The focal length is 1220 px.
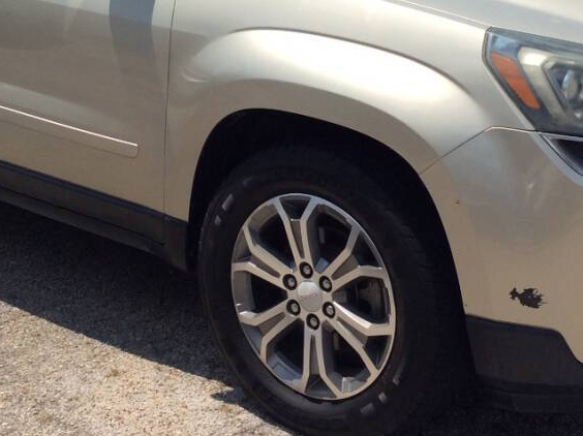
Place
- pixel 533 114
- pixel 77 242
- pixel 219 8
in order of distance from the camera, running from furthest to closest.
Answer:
pixel 77 242, pixel 219 8, pixel 533 114

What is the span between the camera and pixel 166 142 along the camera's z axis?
3.51 m

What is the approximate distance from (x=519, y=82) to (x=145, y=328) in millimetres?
1782

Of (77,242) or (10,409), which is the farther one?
(77,242)

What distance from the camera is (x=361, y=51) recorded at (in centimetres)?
307

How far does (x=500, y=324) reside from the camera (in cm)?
298

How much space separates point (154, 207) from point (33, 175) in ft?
1.82

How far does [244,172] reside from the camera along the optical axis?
334cm

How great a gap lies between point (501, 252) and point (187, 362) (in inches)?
53.1

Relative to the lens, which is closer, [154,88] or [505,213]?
[505,213]

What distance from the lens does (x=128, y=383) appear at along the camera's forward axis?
3735 mm

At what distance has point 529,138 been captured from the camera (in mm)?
2827

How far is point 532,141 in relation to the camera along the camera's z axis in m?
2.83

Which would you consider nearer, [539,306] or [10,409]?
[539,306]

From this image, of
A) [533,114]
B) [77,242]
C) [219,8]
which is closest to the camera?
[533,114]

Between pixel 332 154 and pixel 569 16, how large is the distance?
2.28 ft

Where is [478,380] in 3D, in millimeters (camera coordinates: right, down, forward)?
(488, 423, 3238)

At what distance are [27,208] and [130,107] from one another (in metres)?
0.73

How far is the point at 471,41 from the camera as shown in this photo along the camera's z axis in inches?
116

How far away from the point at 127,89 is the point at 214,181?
37 centimetres

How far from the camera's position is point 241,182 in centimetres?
334

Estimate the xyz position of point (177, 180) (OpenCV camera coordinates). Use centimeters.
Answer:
(-33, -11, 354)

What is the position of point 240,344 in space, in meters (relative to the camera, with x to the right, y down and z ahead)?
(-0.14, 0.36, 3.48)
